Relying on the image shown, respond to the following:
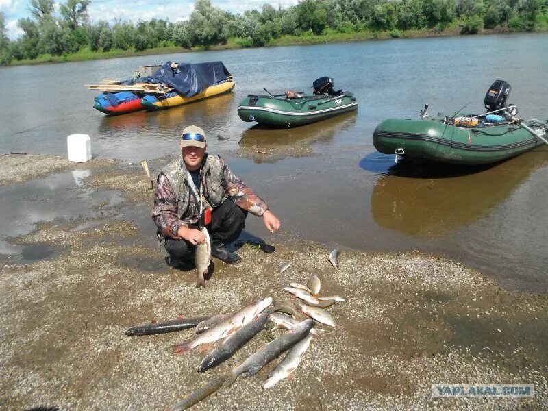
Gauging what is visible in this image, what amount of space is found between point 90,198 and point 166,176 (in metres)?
4.05

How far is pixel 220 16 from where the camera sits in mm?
57719

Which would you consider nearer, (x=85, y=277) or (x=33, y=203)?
(x=85, y=277)

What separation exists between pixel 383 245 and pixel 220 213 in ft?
7.18

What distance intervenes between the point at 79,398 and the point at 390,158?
764 centimetres

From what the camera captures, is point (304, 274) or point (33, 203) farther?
point (33, 203)

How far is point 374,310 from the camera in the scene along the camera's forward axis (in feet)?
13.4

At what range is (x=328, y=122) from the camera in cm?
1346

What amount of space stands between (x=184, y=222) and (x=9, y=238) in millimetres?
3447

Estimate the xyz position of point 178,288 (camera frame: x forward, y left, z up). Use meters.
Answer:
(4.58, 1.03, -0.89)

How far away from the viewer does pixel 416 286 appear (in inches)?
175

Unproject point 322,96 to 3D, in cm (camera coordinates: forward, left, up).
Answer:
(1358, -156, 348)

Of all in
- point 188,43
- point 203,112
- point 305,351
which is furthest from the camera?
point 188,43

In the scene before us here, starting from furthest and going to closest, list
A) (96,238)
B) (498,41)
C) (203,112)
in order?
(498,41) → (203,112) → (96,238)

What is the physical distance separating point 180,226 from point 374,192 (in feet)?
13.8

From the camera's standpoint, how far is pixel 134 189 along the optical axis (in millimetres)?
8078

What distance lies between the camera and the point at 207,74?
2030cm

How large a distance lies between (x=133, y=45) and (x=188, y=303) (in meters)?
66.4

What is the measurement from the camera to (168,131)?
46.6 ft

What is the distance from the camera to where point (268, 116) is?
12250 mm

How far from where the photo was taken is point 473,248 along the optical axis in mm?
5371

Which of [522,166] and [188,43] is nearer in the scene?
[522,166]

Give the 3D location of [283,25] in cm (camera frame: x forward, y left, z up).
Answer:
(5900, -128, 2490)
